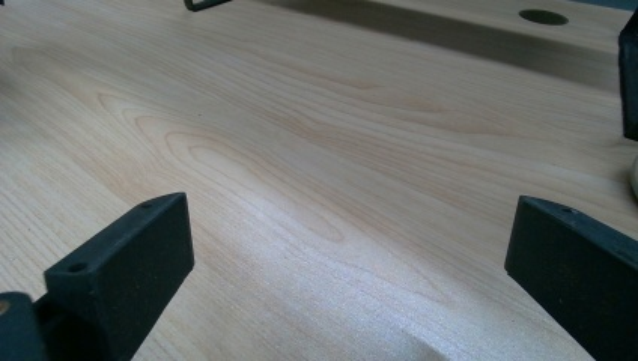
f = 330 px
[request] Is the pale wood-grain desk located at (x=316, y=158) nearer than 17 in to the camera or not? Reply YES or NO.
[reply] YES.
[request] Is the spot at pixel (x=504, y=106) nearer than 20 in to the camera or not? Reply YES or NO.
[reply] YES.
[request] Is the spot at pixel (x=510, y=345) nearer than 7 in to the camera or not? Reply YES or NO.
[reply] YES.
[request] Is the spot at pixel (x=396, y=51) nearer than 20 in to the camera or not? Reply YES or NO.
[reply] YES.
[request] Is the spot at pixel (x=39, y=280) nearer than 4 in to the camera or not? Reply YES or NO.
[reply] NO.
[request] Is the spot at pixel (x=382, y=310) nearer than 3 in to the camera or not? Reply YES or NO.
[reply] NO.
